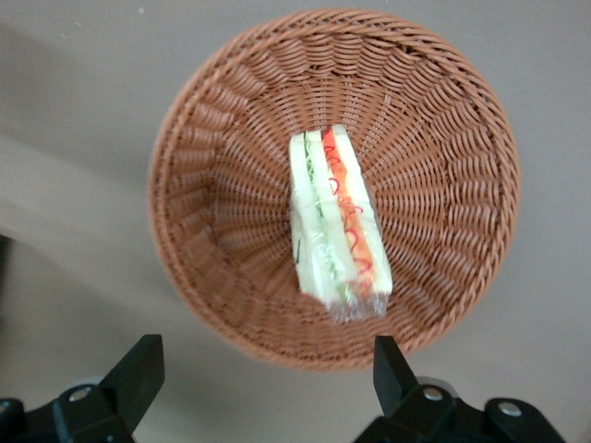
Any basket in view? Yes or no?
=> Yes
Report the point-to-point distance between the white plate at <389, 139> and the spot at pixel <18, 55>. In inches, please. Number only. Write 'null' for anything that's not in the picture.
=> null
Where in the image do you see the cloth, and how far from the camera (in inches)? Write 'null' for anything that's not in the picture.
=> null
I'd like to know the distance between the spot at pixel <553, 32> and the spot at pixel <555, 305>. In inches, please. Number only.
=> 9.8
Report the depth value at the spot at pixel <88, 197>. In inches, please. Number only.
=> 13.3
